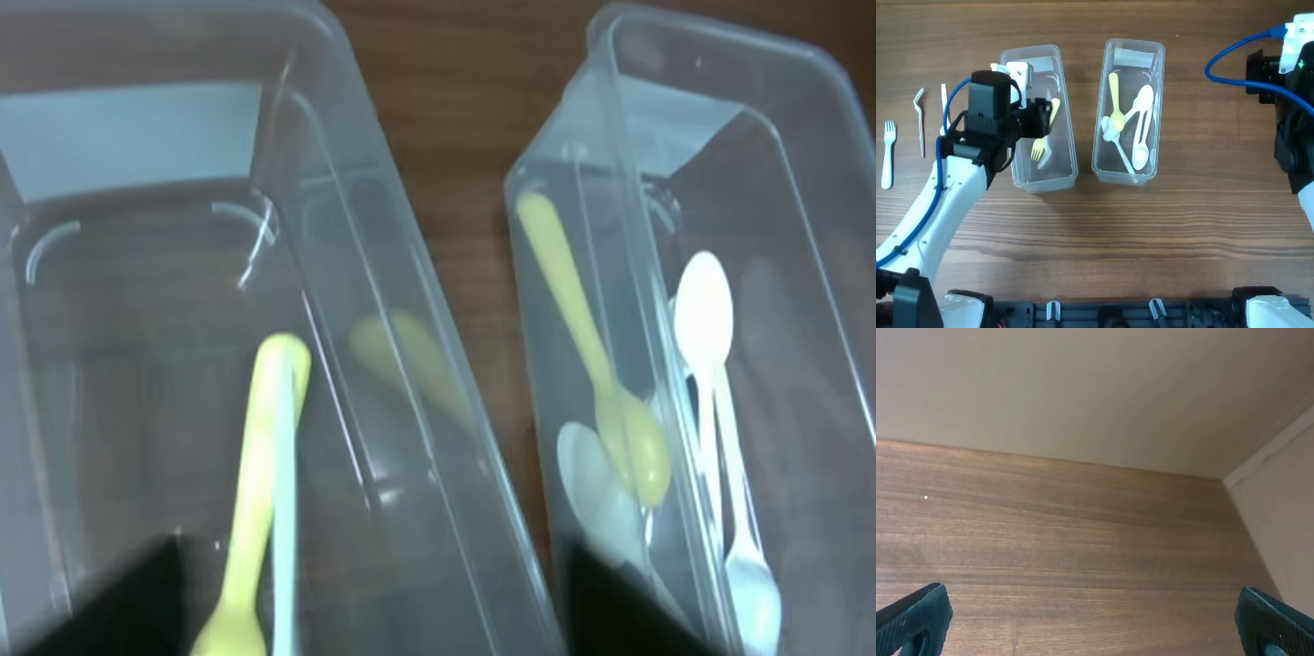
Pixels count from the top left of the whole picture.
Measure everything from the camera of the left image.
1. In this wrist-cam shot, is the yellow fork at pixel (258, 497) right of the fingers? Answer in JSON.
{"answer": false}
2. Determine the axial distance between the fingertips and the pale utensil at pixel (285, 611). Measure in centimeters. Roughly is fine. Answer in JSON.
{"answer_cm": 9}
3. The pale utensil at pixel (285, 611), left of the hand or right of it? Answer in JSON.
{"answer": "left"}
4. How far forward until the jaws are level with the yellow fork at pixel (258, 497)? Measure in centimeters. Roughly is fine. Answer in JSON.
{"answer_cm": 11}
